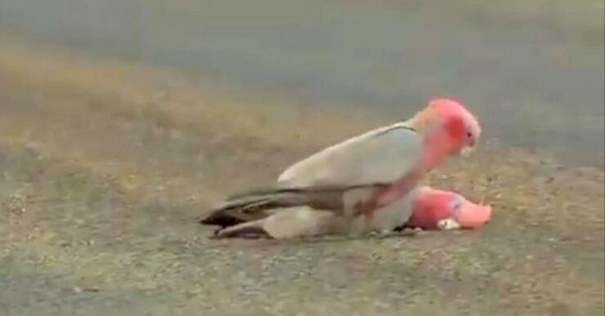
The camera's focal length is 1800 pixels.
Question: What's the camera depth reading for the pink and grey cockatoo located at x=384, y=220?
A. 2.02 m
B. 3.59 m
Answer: A

